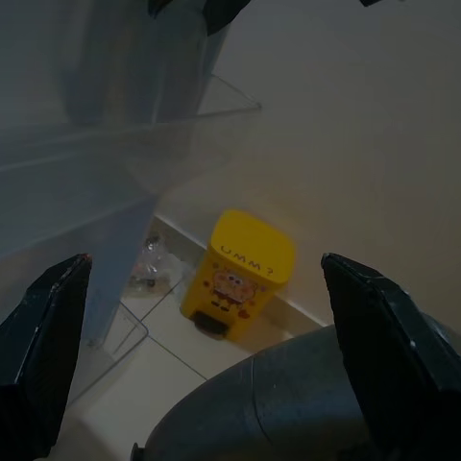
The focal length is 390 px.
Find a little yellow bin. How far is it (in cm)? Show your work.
Pixel: (247, 272)
Edge pixels: (202, 262), (275, 293)
Span in the image = √((275 - 202)² + (293 - 262)²) = 79 px
Physical span ≈ 20.1 cm
Distance = focal length × physical span / span in the image = 390 × 20.1 / 79 = 99.2 cm
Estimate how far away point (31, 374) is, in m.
0.071
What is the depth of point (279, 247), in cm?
104.4
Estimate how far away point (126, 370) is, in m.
0.912
